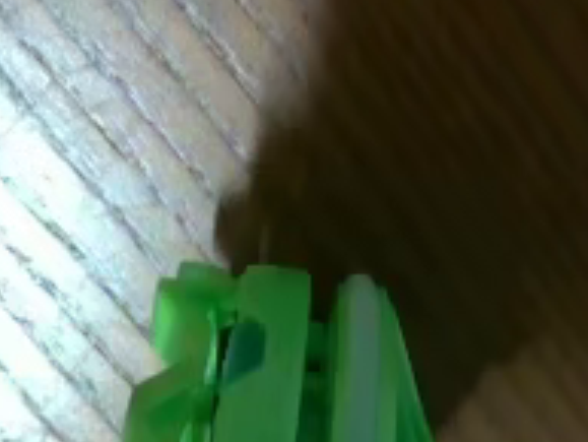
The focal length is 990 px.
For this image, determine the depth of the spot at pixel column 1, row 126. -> 0.122 meters
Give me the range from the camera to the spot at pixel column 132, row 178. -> 0.124 meters
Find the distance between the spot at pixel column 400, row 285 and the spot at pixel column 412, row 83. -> 0.026 meters
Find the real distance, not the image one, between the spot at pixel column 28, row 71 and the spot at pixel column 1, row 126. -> 0.008 meters
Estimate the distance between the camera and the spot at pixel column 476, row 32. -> 0.117 meters
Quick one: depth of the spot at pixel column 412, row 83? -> 0.120 meters
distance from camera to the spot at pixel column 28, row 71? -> 0.120 meters
